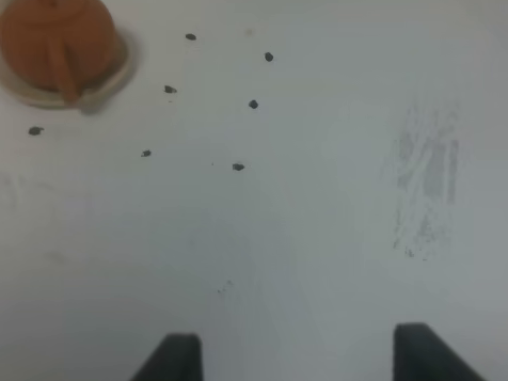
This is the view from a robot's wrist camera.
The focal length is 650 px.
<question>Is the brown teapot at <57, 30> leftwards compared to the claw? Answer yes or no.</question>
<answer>Yes</answer>
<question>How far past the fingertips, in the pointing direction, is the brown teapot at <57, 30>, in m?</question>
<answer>Roughly 0.390 m ahead of the tips.</answer>
